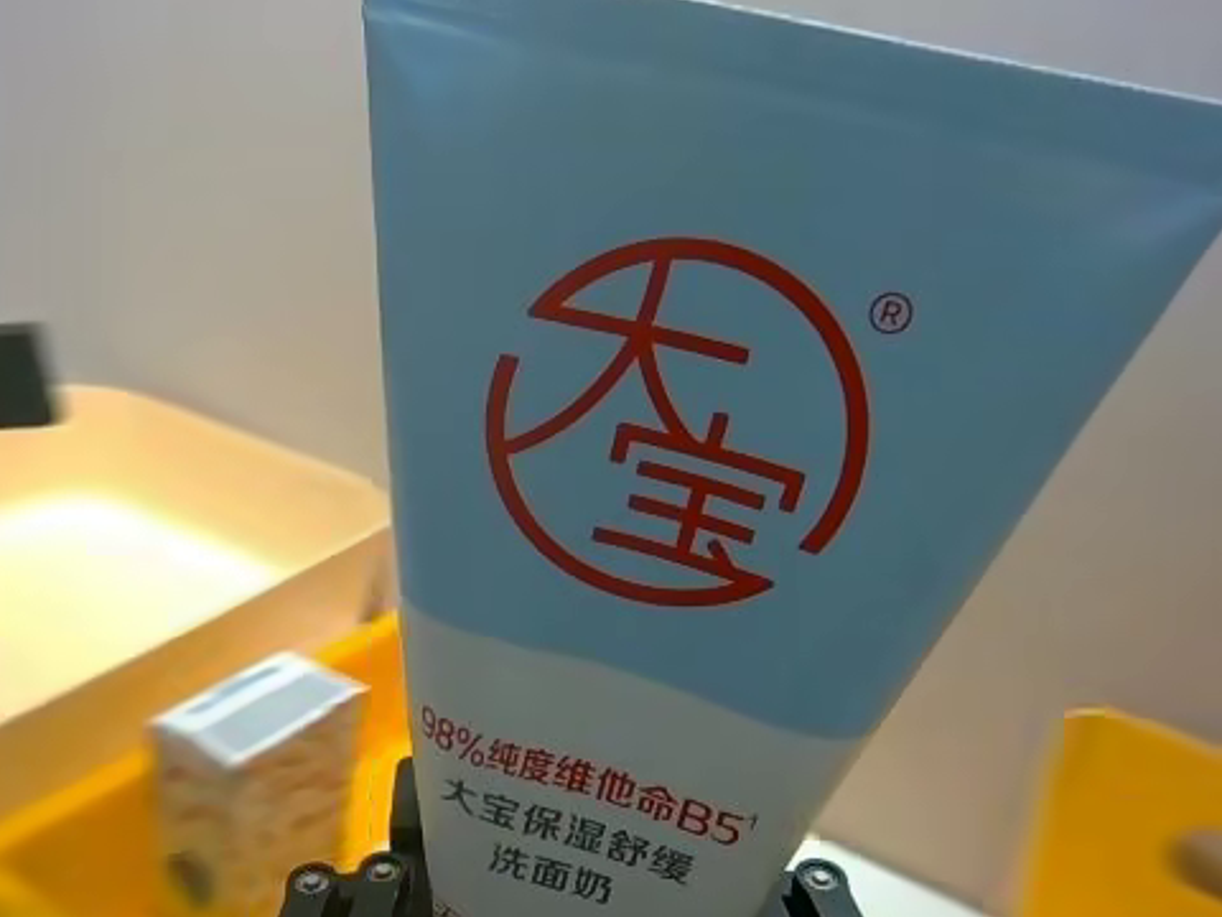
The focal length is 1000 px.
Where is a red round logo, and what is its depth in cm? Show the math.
Pixel: (706, 480)
Edges: (487, 421), (866, 421)
Span in the image = 866 - 487 = 379 px
Physical span ≈ 3.7 cm
Depth = focal length × physical span / span in the image = 1000 × 3.7 / 379 = 9.8 cm
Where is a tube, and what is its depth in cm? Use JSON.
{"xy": [762, 304], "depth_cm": 9.0}
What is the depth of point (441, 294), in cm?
9.7
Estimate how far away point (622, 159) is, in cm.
8.6
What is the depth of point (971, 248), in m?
0.08
